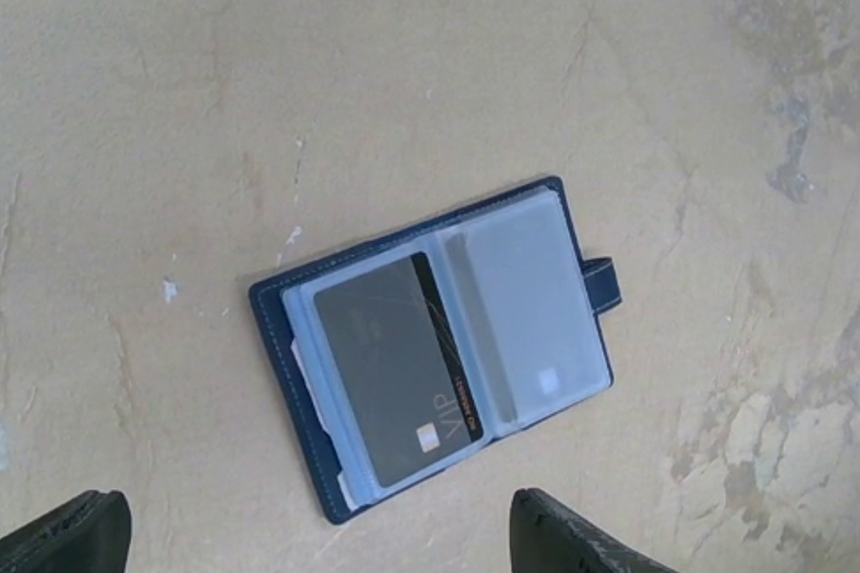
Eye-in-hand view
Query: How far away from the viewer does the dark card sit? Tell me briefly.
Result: Measured from the camera, the dark card is 0.31 meters away.
